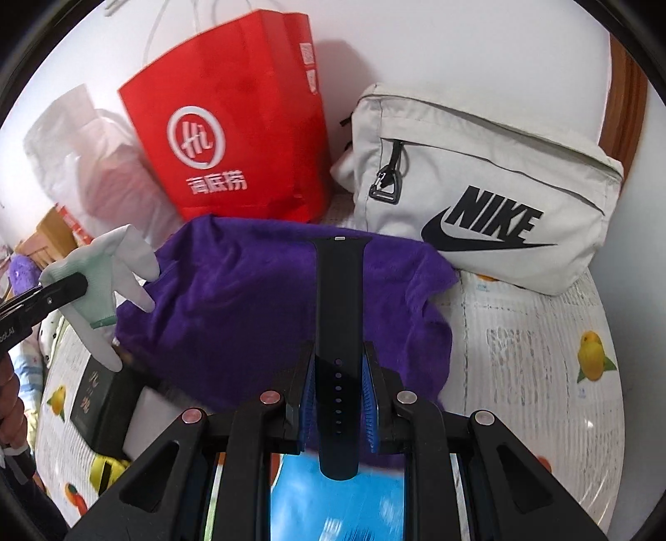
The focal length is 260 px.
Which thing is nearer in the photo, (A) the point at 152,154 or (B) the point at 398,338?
(B) the point at 398,338

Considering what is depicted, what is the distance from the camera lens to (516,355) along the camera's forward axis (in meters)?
0.196

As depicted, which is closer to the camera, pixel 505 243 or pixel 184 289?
pixel 505 243

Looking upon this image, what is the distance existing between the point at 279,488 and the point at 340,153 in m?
0.379

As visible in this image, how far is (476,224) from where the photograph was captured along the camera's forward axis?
0.686 feet

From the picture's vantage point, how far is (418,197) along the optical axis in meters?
0.223

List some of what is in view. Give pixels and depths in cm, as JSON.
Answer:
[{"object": "black watch strap", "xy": [339, 333], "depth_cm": 10.9}, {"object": "blue packet", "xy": [336, 502], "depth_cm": 10.5}]

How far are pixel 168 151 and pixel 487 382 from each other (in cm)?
43.2

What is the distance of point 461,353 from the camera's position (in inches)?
8.15

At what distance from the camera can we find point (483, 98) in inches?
6.71

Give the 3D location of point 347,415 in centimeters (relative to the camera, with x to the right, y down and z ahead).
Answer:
(0.4, 6.1, 10.6)

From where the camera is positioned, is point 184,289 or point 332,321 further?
point 184,289

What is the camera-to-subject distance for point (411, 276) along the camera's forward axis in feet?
0.811

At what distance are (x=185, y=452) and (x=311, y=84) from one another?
1.063 ft

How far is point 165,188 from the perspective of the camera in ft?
0.980

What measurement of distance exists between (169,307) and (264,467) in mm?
285

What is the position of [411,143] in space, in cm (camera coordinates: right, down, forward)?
(6.9, -13.1, 20.8)

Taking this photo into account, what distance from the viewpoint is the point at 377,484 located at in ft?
0.366
